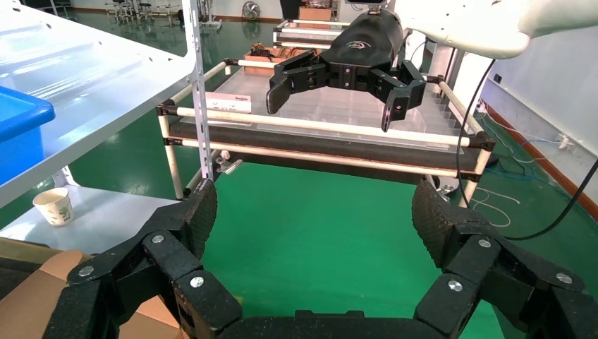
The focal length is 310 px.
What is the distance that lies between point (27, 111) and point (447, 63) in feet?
5.95

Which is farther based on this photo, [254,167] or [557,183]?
[557,183]

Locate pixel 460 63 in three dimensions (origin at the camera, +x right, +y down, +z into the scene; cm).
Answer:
(86.1, -58.8, 162.7)

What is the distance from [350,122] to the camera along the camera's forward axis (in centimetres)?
109.4

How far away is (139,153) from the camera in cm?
241.5

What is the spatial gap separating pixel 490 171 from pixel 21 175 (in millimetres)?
2913

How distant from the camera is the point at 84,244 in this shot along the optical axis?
0.76m

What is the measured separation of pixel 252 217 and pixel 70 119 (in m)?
0.39

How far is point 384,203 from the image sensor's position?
76.7 centimetres

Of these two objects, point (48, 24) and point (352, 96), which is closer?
point (48, 24)

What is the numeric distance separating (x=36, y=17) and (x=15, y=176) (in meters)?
0.61

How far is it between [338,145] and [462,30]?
564 millimetres

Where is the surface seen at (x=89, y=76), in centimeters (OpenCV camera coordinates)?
(-37.9, -17.5, 55.0)

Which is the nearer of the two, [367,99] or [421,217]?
[421,217]

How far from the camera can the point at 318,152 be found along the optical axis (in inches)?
42.17

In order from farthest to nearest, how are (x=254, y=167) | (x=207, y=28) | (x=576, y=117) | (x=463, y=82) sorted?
(x=207, y=28), (x=576, y=117), (x=463, y=82), (x=254, y=167)

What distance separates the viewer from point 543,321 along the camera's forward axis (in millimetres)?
91

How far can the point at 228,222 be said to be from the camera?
0.69 meters

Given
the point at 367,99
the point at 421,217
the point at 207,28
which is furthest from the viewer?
the point at 207,28

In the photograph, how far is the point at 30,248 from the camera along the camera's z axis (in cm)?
67.7

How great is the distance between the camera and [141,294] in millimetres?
102

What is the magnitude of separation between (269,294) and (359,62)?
0.42 metres

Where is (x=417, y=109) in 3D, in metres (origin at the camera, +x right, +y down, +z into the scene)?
(0.472, -0.255, 1.230)
